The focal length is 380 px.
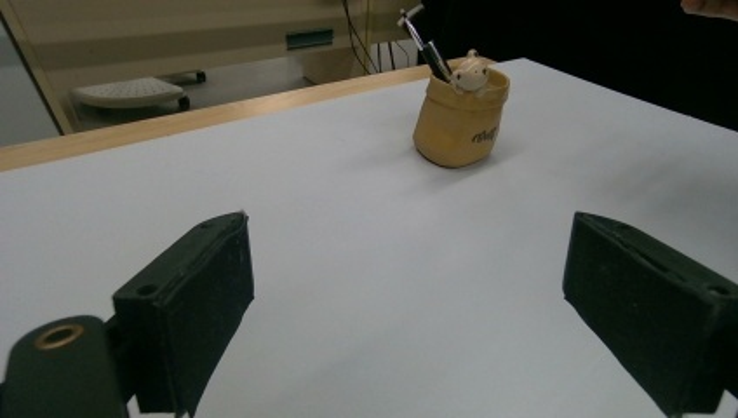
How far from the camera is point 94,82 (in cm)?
120.4

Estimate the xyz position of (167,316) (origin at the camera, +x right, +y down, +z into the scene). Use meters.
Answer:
(-0.033, 0.018, 0.062)

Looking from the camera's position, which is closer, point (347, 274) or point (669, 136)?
point (347, 274)

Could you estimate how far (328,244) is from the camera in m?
0.278

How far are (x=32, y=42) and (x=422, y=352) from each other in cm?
141.7

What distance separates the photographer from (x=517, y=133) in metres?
0.439

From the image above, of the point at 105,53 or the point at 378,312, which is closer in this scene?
the point at 378,312

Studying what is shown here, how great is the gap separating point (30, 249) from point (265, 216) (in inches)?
6.16

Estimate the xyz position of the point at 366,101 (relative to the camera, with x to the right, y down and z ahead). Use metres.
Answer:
(-0.004, -0.137, 0.484)

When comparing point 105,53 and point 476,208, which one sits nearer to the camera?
point 476,208

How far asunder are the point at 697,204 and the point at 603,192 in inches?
3.29

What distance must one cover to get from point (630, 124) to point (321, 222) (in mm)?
428

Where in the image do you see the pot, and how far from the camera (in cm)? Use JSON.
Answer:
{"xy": [458, 122], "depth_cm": 34.2}

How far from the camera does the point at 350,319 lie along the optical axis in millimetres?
228

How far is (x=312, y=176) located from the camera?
0.346 metres

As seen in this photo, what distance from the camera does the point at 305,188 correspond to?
331 millimetres

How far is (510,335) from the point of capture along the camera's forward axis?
0.226 metres

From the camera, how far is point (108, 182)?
32.0 cm
